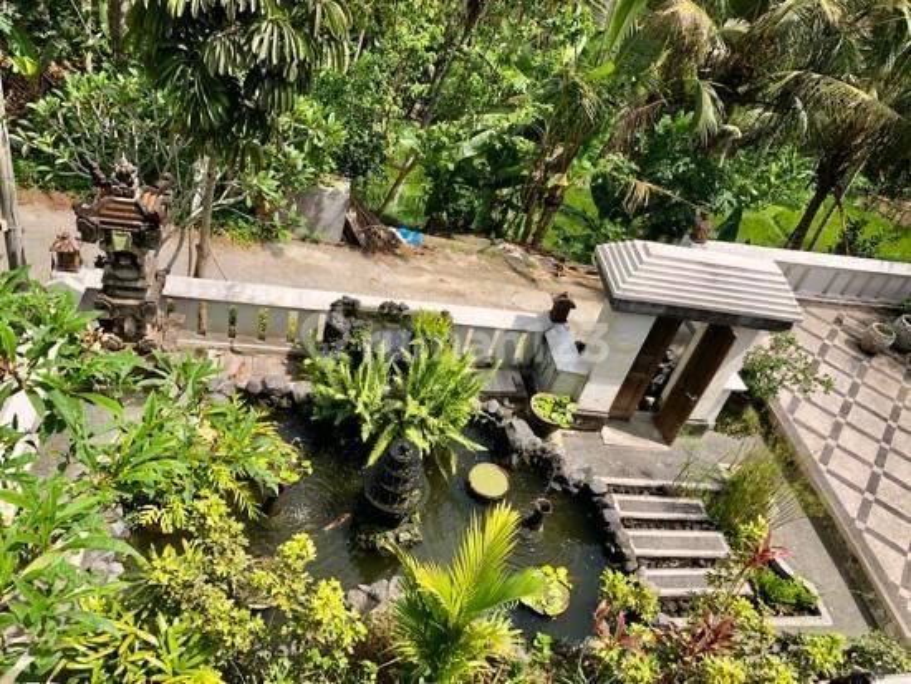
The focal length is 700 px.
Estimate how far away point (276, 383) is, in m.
8.969
